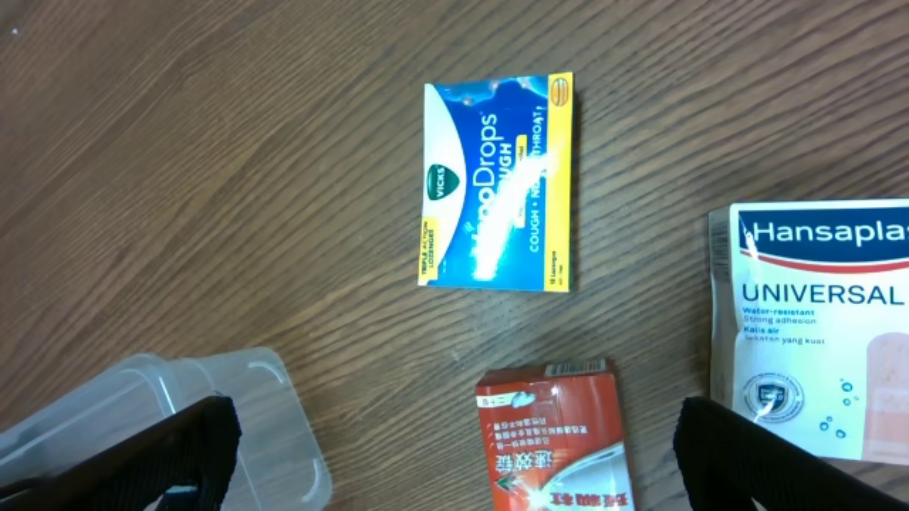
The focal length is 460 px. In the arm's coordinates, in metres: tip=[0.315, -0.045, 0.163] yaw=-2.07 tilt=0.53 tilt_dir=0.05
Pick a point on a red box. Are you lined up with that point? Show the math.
Red box: pixel (554, 440)
Where the gripper would land: (540, 319)
Gap right in the picture ≈ 0.010 m
Gap up in the picture ≈ -0.055 m
Picture right, in the arm's axes = (cos(yaw), sin(yaw)) = (cos(-2.07), sin(-2.07)) = (-0.479, -0.878)
Picture up, in the arm's axes = (-sin(yaw), cos(yaw)) = (0.878, -0.479)
Move = gap right × picture right + gap up × picture up = 0.010 × (-0.479, -0.878) + (-0.055) × (0.878, -0.479) = (-0.053, 0.018) m
Target = tip + move = (0.315, -0.045) + (-0.053, 0.018) = (0.262, -0.027) m
Length of the move = √((-0.053)² + 0.018²) = 0.056 m
Lined up (within 0.02 m)? 0.056 ≥ 0.02, so no
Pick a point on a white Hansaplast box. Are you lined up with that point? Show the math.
White Hansaplast box: pixel (817, 327)
Where the gripper would land: (540, 319)
Gap right in the picture ≈ 0.117 m
Gap up in the picture ≈ 0.008 m
Picture right, in the arm's axes = (cos(yaw), sin(yaw)) = (cos(-2.07), sin(-2.07)) = (-0.479, -0.878)
Picture up, in the arm's axes = (-sin(yaw), cos(yaw)) = (0.878, -0.479)
Move = gap right × picture right + gap up × picture up = 0.117 × (-0.479, -0.878) + 0.008 × (0.878, -0.479) = (-0.049, -0.107) m
Target = tip + move = (0.315, -0.045) + (-0.049, -0.107) = (0.266, -0.152) m
Length of the move = √((-0.049)² + (-0.107)²) = 0.118 m
Lined up (within 0.02 m)? 0.118 ≥ 0.02, so no
